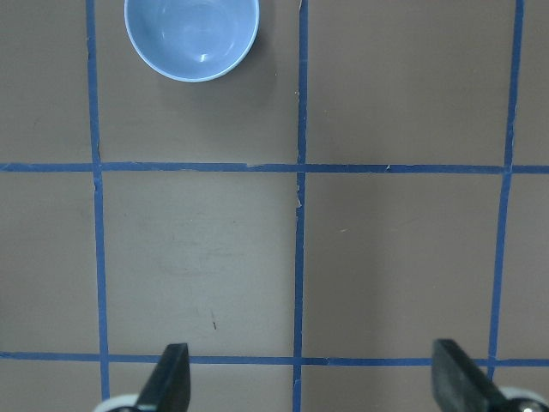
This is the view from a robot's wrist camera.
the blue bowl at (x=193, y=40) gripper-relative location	109 mm left, 211 mm up, 313 mm forward
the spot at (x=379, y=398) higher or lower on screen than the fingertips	lower
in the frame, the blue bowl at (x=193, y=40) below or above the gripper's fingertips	above
